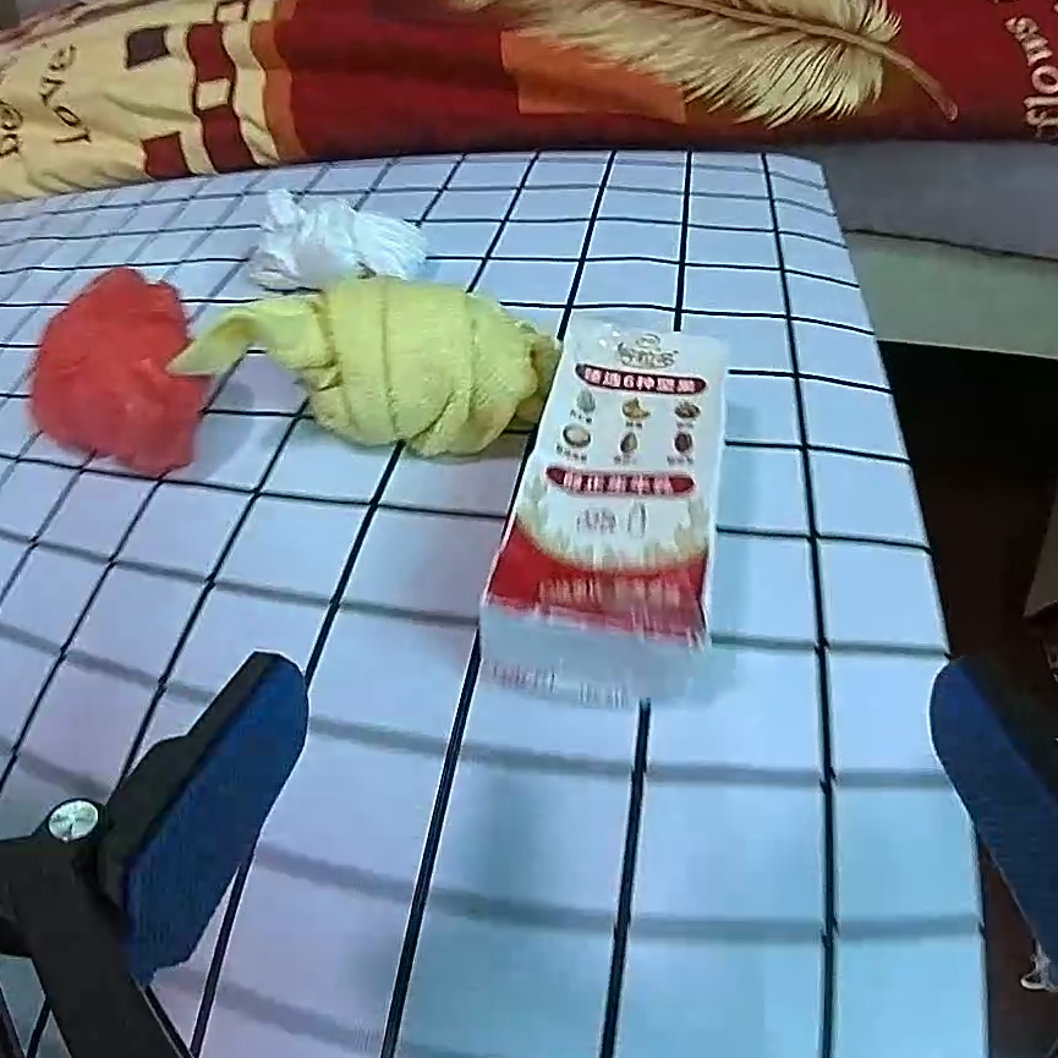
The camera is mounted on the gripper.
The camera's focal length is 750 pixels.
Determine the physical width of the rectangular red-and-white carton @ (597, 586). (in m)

~0.049 meters

